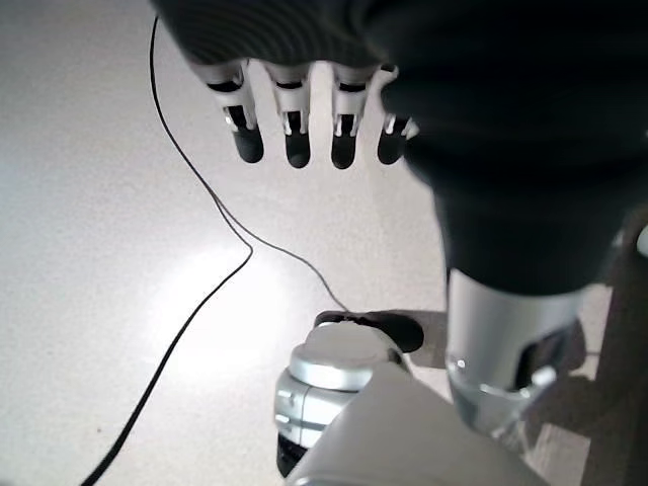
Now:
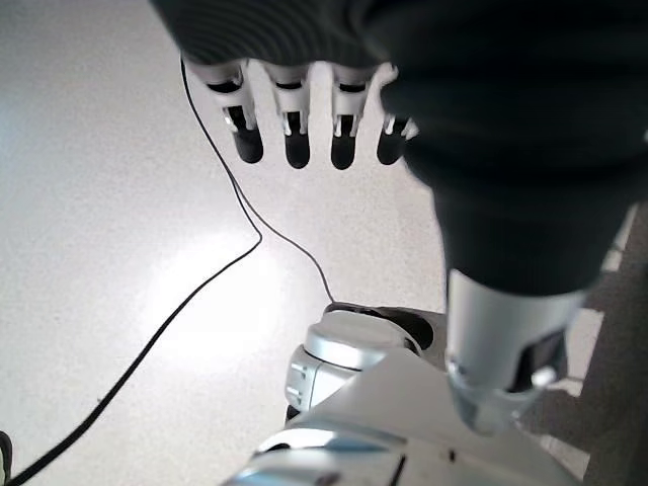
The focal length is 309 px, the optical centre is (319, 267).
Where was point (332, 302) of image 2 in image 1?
[322, 311]
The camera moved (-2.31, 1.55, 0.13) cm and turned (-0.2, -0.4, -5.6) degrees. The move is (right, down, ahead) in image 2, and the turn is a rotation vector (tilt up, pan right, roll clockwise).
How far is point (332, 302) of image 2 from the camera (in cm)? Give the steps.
In image 1: (322, 311)
Lens distortion: small
With the camera's turn undone = (322, 311) rotated by (0.2, 0.4, 5.6) degrees = (320, 310)
Disparity in x = 320 - 332 = -12 px
Pixels from centre = 320 - 319 = 1 px
Depth = (focal length × move right - pixels from centre × move ahead) / disparity = (309 × (-2.31) - 1 × 0.13) / (-12) = (-713.79 - 0.13) / (-12) = -713.92 / (-12) = 59.5 cm
